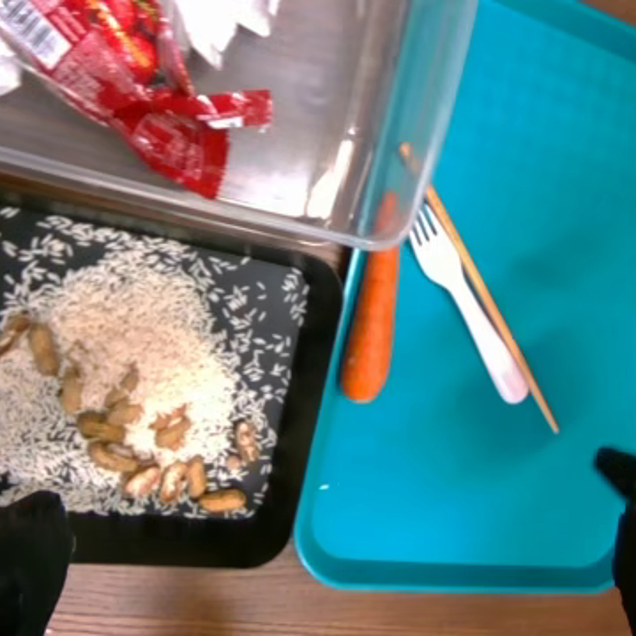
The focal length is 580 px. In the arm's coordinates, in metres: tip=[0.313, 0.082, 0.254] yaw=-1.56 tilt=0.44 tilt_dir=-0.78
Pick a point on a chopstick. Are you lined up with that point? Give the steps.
Chopstick: at (439, 205)
Spot straight below the gripper: (202, 314)
Gap right in the image ≈ 0.150 m
Gap up in the image ≈ 0.066 m
Image right, in the arm's axes = (cos(yaw), sin(yaw)) = (cos(-1.56), sin(-1.56)) = (0.011, -1.000)
Image up, in the arm's axes = (-sin(yaw), cos(yaw)) = (1.000, 0.011)
Move = gap right * image right + gap up * image up = 0.150 * (0.011, -1.000) + 0.066 * (1.000, 0.011) = (0.068, -0.149) m
Goal = tip + move = (0.313, 0.082) + (0.068, -0.149) = (0.381, -0.067) m
Distance to move = sqrt(0.068^2 + (-0.149)^2) = 0.164 m
Lined up (within 0.02 m)? 0.164 >= 0.02, so no
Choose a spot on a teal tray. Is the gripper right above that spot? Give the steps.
Teal tray: at (458, 502)
Spot straight below the gripper: (202, 314)
Gap right in the image ≈ 0.176 m
Gap up in the image ≈ -0.145 m
Image right, in the arm's axes = (cos(yaw), sin(yaw)) = (cos(-1.56), sin(-1.56)) = (0.011, -1.000)
Image up, in the arm's axes = (-sin(yaw), cos(yaw)) = (1.000, 0.011)
Move = gap right * image right + gap up * image up = 0.176 * (0.011, -1.000) + (-0.145) * (1.000, 0.011) = (-0.143, -0.178) m
Goal = tip + move = (0.313, 0.082) + (-0.143, -0.178) = (0.170, -0.096) m
Distance to move = sqrt((-0.143)^2 + (-0.178)^2) = 0.228 m
Lined up (within 0.02 m)? 0.228 >= 0.02, so no
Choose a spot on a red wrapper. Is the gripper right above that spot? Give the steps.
Red wrapper: at (98, 45)
Spot straight below the gripper: (202, 314)
Gap right in the image ≈ -0.049 m
Gap up in the image ≈ 0.135 m
Image right, in the arm's axes = (cos(yaw), sin(yaw)) = (cos(-1.56), sin(-1.56)) = (0.011, -1.000)
Image up, in the arm's axes = (-sin(yaw), cos(yaw)) = (1.000, 0.011)
Move = gap right * image right + gap up * image up = -0.049 * (0.011, -1.000) + 0.135 * (1.000, 0.011) = (0.134, 0.050) m
Goal = tip + move = (0.313, 0.082) + (0.134, 0.050) = (0.447, 0.132) m
Distance to move = sqrt(0.134^2 + 0.050^2) = 0.143 m
Lined up (within 0.02 m)? 0.143 >= 0.02, so no
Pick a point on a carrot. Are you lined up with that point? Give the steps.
Carrot: at (371, 324)
Spot straight below the gripper: (202, 314)
Gap right in the image ≈ 0.098 m
Gap up in the image ≈ -0.006 m
Image right, in the arm's axes = (cos(yaw), sin(yaw)) = (cos(-1.56), sin(-1.56)) = (0.011, -1.000)
Image up, in the arm's axes = (-sin(yaw), cos(yaw)) = (1.000, 0.011)
Move = gap right * image right + gap up * image up = 0.098 * (0.011, -1.000) + (-0.006) * (1.000, 0.011) = (-0.005, -0.098) m
Goal = tip + move = (0.313, 0.082) + (-0.005, -0.098) = (0.308, -0.016) m
Distance to move = sqrt((-0.005)^2 + (-0.098)^2) = 0.098 m
Lined up (within 0.02 m)? 0.098 >= 0.02, so no
